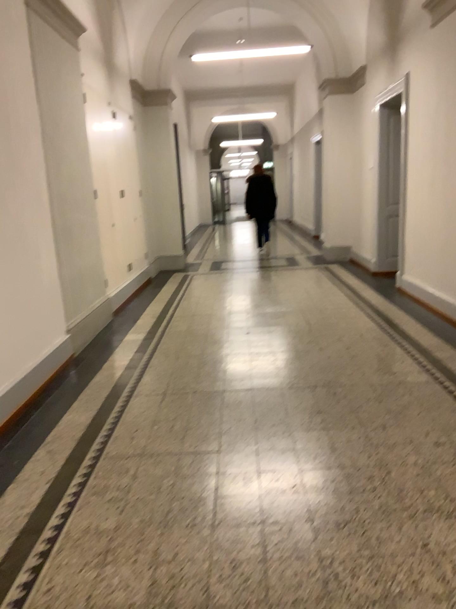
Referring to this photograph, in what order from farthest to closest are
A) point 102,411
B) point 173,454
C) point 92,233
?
point 92,233 → point 102,411 → point 173,454

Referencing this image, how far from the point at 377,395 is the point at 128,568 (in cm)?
194

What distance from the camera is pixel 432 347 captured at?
4008 mm

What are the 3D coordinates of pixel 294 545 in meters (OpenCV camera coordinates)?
(0.26, 0.94, 1.92)

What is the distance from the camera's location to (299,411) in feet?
9.96

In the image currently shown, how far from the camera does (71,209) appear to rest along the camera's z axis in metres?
4.55

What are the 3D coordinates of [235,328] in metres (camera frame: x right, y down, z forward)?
(0.08, 0.29, 4.88)

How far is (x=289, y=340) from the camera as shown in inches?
175

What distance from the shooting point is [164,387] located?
11.6ft

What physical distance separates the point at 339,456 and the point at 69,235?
3111mm

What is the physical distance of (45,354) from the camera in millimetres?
3787

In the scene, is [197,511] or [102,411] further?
[102,411]

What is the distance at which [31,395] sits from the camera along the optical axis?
3.29m

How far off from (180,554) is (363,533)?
71cm

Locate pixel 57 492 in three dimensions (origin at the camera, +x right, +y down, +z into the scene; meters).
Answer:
(-0.78, 0.90, 2.33)

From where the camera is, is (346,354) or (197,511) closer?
(197,511)

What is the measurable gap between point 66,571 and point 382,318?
3750 mm

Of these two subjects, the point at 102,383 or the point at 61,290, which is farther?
the point at 61,290

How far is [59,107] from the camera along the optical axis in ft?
13.9

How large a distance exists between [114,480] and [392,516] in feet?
4.14

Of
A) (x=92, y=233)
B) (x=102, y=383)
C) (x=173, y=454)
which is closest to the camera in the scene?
(x=173, y=454)

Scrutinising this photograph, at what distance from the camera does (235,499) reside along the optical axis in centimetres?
221

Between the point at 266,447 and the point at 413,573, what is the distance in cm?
101
